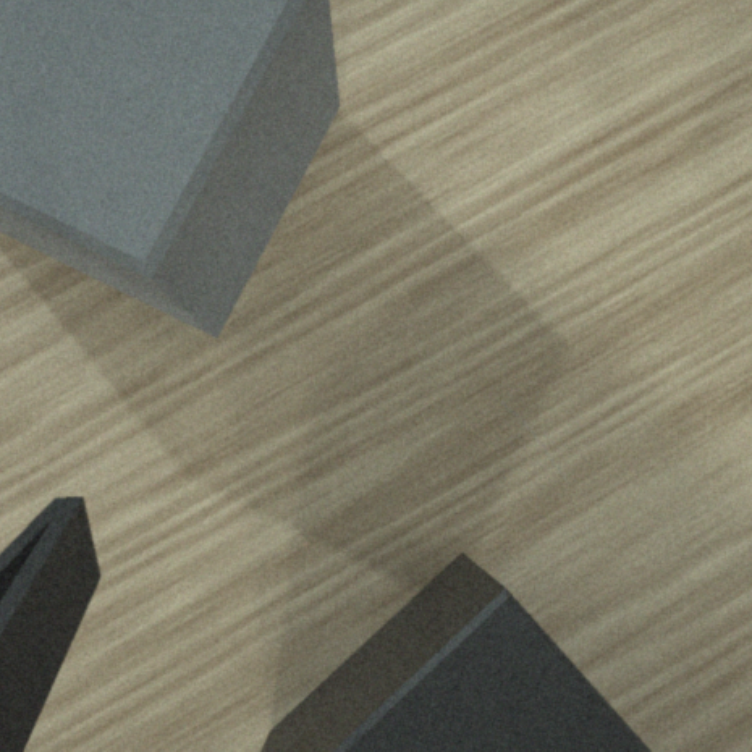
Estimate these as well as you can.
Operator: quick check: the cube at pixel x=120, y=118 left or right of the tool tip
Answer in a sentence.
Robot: To line up with the cube at pixel x=120, y=118, the gripper must shift left.
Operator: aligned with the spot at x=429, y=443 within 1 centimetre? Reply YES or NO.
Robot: NO
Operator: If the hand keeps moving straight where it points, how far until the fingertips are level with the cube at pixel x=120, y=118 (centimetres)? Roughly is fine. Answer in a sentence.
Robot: Counting only the direction the gripper points, the cube at pixel x=120, y=118 is ahead of the jaw tips by 4 centimetres.
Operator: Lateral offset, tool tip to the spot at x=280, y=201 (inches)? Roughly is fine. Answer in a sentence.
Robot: To line the gripper up with the spot at x=280, y=201, it needs to move 1 inch left.
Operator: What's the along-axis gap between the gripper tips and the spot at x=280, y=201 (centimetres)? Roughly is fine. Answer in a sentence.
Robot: Along where the gripper points, the separation between its tips and the spot at x=280, y=201 is 7 centimetres.
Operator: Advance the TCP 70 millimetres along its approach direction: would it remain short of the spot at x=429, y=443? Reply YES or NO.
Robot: NO
